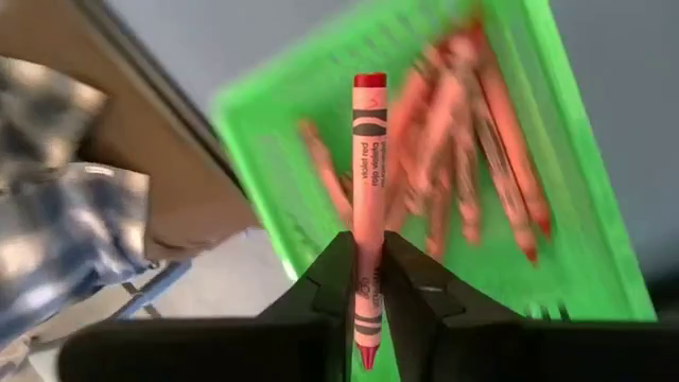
- Roughly how much farther back than the point at (312, 305) is the point at (462, 106)?
A: 5 cm
B: 7 cm
- B
- Depth to the point at (577, 253), please.
A: 7 cm
B: 15 cm
- B
- Quick check: how far is the point at (312, 305) from the point at (303, 107)?
A: 29 cm
B: 10 cm
C: 17 cm
- B
